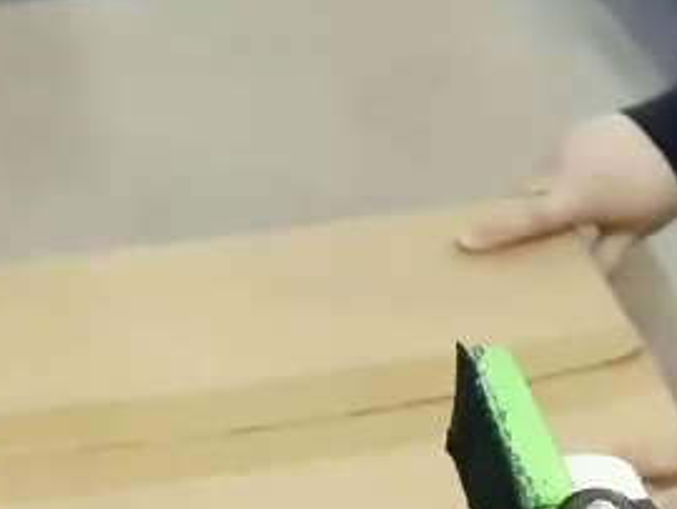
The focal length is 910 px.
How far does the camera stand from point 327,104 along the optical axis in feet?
2.45

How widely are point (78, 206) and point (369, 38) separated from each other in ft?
1.06

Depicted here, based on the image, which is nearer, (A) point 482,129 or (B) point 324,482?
(B) point 324,482

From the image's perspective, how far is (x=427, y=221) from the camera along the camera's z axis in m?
0.51

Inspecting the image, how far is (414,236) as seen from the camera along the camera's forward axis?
1.653 feet

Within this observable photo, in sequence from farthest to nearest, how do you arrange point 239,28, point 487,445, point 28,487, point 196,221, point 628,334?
1. point 239,28
2. point 196,221
3. point 628,334
4. point 28,487
5. point 487,445

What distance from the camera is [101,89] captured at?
0.73 meters

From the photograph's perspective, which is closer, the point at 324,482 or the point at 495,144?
the point at 324,482

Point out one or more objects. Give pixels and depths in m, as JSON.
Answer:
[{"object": "box", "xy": [269, 379], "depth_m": 0.428}]

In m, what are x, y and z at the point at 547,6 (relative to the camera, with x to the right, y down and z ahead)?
(0.591, -0.664, 2.418)

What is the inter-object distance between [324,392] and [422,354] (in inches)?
2.15

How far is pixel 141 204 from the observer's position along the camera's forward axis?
64.6 centimetres

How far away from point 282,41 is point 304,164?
0.16m

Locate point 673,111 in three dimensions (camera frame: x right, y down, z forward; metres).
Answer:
(0.203, -0.081, 0.521)

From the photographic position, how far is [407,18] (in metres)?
0.85

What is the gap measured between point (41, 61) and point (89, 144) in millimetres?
124

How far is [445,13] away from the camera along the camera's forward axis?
2.814ft

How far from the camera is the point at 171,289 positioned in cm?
45.7
